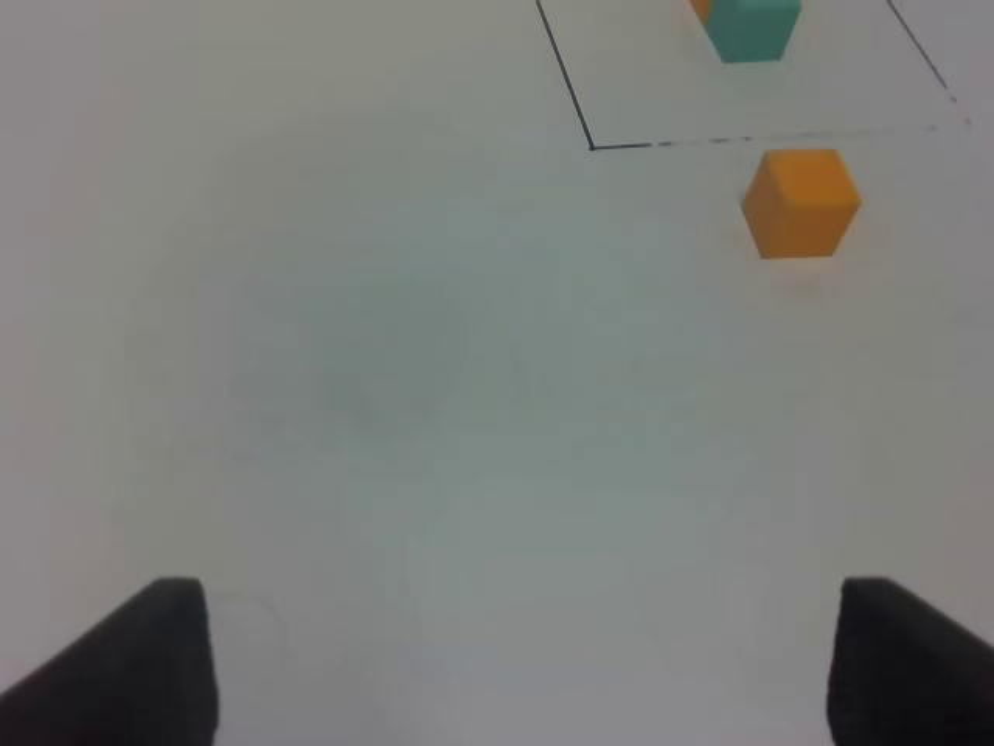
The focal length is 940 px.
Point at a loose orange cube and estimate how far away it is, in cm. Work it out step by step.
Location: (800, 201)
Opposite edges: (743, 204), (859, 204)
Size in pixels = 859 − 743 = 116 px
Actual size ≈ 5.9 cm
Depth = focal length × actual size ÷ size in pixels = 940 × 5.9 ÷ 116 = 47.8 cm
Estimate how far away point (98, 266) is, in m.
0.446
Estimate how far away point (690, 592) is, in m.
0.375
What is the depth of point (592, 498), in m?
0.397
